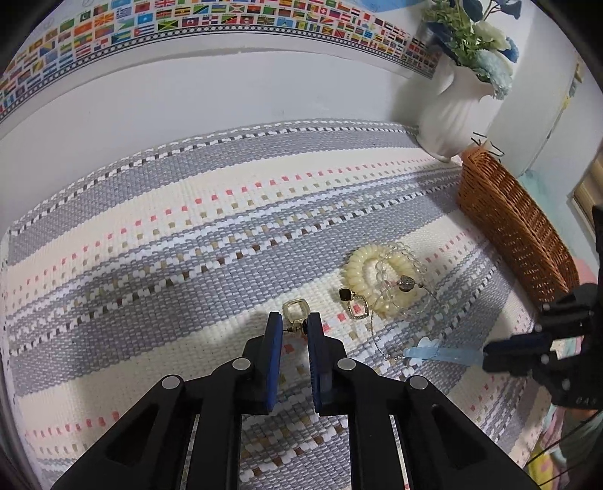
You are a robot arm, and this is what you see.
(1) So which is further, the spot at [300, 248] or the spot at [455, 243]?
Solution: The spot at [455, 243].
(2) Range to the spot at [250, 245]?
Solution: Approx. 15.6 cm.
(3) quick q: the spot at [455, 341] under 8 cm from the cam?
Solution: No.
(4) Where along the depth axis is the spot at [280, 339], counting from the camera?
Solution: Approx. 9.9 cm.
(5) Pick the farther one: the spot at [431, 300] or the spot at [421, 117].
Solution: The spot at [421, 117].
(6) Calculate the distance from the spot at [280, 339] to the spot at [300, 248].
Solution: Approx. 7.7 cm.
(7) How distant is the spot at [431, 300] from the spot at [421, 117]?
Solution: Approx. 31.8 cm.
